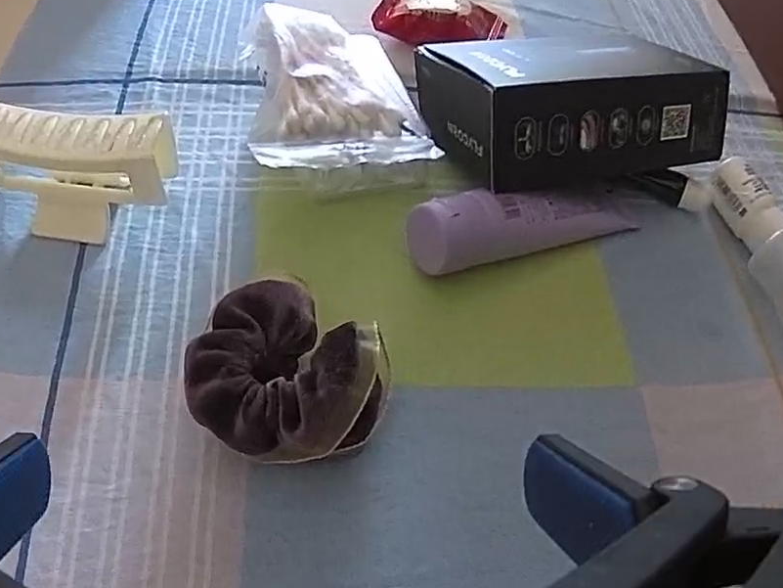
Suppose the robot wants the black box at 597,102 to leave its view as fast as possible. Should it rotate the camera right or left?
Left
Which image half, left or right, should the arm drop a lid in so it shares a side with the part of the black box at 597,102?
Right
